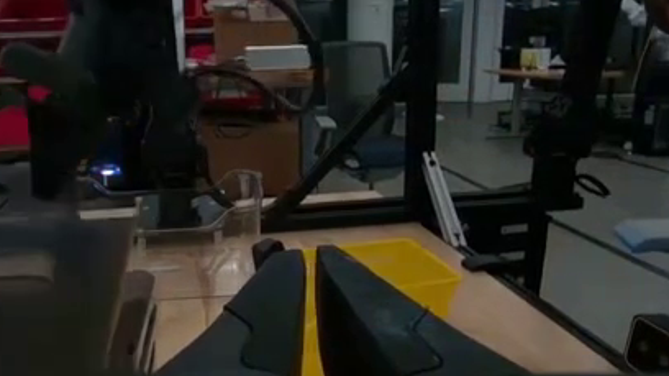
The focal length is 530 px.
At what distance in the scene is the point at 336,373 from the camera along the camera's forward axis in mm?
88

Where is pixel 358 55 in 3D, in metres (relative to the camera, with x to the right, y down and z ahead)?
(0.159, -0.949, 3.834)

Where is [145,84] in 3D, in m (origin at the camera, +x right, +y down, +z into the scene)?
(-0.138, -0.075, 0.371)

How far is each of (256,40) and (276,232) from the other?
2.250 meters

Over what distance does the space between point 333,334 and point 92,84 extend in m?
0.314

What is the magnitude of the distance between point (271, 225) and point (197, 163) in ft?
0.550

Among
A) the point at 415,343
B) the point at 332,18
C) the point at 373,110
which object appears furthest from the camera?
the point at 332,18

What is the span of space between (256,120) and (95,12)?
8.544ft

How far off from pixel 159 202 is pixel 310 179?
0.234 m

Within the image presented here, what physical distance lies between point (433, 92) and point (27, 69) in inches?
24.93

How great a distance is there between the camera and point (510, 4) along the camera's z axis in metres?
5.033

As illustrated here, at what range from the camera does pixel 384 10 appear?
5013 mm

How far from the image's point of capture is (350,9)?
493.5 cm

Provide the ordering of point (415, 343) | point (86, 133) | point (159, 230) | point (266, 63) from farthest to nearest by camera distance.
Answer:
point (266, 63), point (159, 230), point (86, 133), point (415, 343)

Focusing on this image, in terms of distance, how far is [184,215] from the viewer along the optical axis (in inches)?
29.17

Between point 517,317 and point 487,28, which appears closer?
point 517,317

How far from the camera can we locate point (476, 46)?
16.398 ft

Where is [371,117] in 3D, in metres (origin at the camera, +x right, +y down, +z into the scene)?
(0.053, -0.107, 0.817)

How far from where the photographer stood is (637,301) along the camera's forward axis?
2799 millimetres

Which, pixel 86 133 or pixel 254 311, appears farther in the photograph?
pixel 86 133

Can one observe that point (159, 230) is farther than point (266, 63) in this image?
No

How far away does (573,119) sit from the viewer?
0.873 m

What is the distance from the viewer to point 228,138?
2835 millimetres
